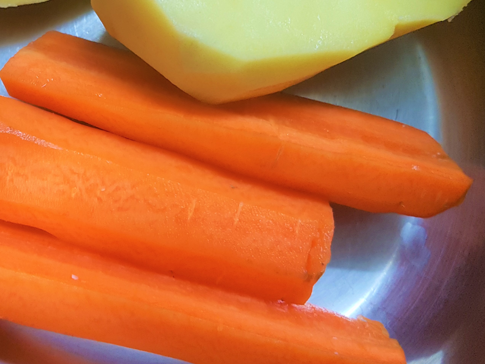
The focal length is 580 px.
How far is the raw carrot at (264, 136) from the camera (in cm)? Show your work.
Endpoints: (4, 65), (466, 189)
Actual span ~ 14.0 cm
Apparent span = sqrt((466 - 4)**2 + (189 - 65)**2) = 478 px
Depth = focal length * actual span / apparent span = 580 * 14.0 / 478 = 17.0 cm
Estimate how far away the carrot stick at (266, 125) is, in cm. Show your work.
Endpoints: (3, 65), (467, 187)
Actual span ~ 14.1 cm
Apparent span = sqrt((467 - 3)**2 + (187 - 65)**2) = 480 px
Depth = focal length * actual span / apparent span = 580 * 14.1 / 480 = 17.0 cm
